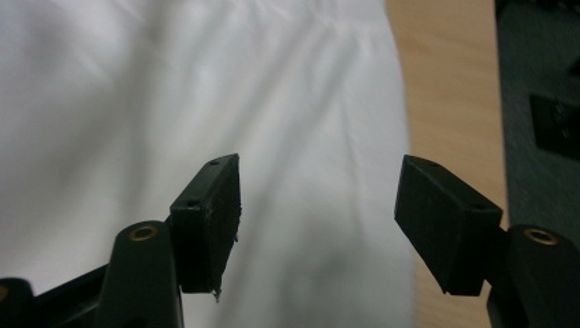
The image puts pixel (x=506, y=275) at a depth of 2.5 inches.
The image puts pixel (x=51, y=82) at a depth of 8.8 inches.
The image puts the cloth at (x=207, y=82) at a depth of 9.3 inches.
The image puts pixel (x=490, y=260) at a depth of 2.8 inches.
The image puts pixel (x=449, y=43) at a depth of 11.7 inches.
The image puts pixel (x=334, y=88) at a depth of 9.5 inches.
